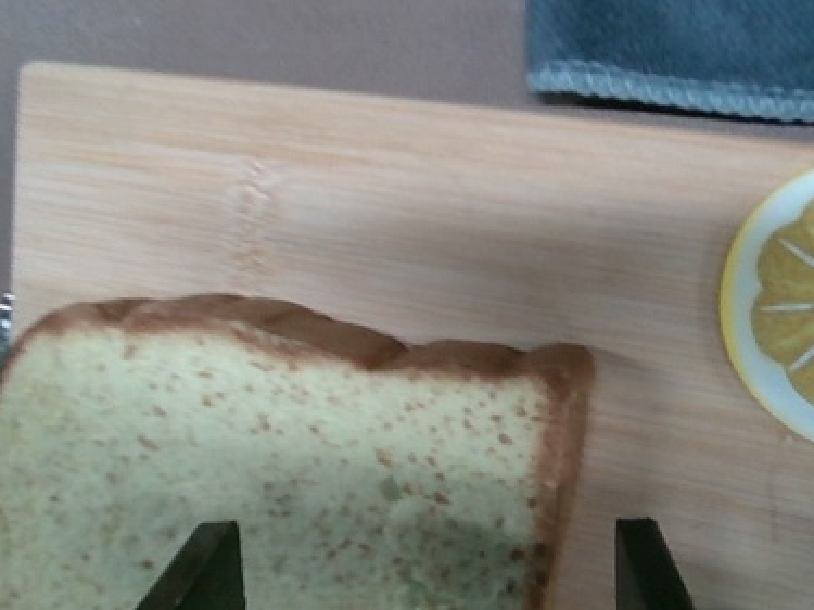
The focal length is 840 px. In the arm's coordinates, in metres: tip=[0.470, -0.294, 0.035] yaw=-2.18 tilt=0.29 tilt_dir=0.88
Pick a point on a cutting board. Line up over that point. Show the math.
Cutting board: at (415, 218)
Where the gripper would land: (442, 530)
Error right in the picture ≈ -0.011 m
Error up in the picture ≈ 0.063 m
Picture right, in the arm's axes = (cos(yaw), sin(yaw)) = (cos(-2.18), sin(-2.18)) = (-0.572, -0.820)
Picture up, in the arm's axes = (-sin(yaw), cos(yaw)) = (0.820, -0.572)
Move = error right × picture right + error up × picture up = -0.011 × (-0.572, -0.820) + 0.063 × (0.820, -0.572) = (0.058, -0.027) m
New position = tip + move = (0.470, -0.294) + (0.058, -0.027) = (0.528, -0.321) m
Length of the move = √(0.058² + (-0.027)²) = 0.064 m
Lined up to begin with (within 0.02 m)? 0.064 ≥ 0.02, so no
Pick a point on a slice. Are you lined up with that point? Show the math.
Slice: at (396, 478)
Where the gripper would land: (442, 530)
Error right in the picture ≈ -0.010 m
Error up in the picture ≈ 0.010 m
Picture right, in the arm's axes = (cos(yaw), sin(yaw)) = (cos(-2.18), sin(-2.18)) = (-0.572, -0.820)
Picture up, in the arm's axes = (-sin(yaw), cos(yaw)) = (0.820, -0.572)
Move = error right × picture right + error up × picture up = -0.010 × (-0.572, -0.820) + 0.010 × (0.820, -0.572) = (0.014, 0.002) m
New position = tip + move = (0.470, -0.294) + (0.014, 0.002) = (0.484, -0.292) m
Length of the move = √(0.014² + 0.002²) = 0.014 m
Lined up (within 0.02 m)? 0.014 < 0.02, so yes
